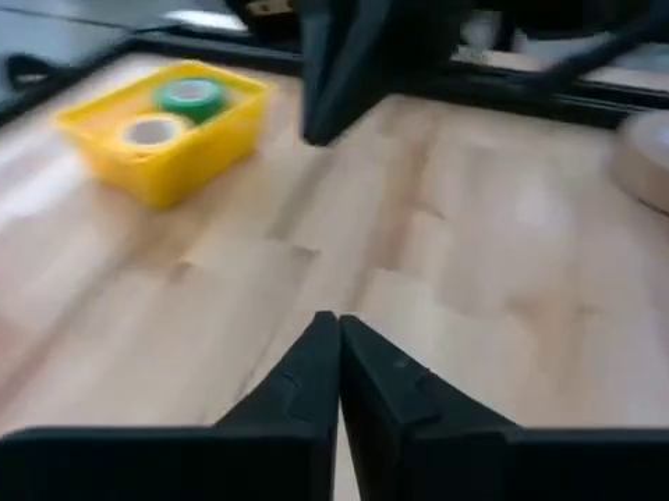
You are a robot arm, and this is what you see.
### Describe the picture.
A blurry wrist-camera view shows black gripper fingers over a light wooden table, with a yellow bin holding rolls of tape at the upper left and part of a tan round object at the right edge.

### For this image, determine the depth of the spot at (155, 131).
Seen from the camera, the spot at (155, 131) lies at a depth of 351 mm.

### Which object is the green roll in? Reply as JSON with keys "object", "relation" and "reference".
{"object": "green roll", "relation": "in", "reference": "yellow container"}

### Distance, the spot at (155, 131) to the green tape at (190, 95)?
The actual distance between the spot at (155, 131) and the green tape at (190, 95) is close to 59 mm.

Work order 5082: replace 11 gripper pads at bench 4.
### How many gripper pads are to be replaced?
11 gripper pads

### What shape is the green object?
It is round, like a ring.

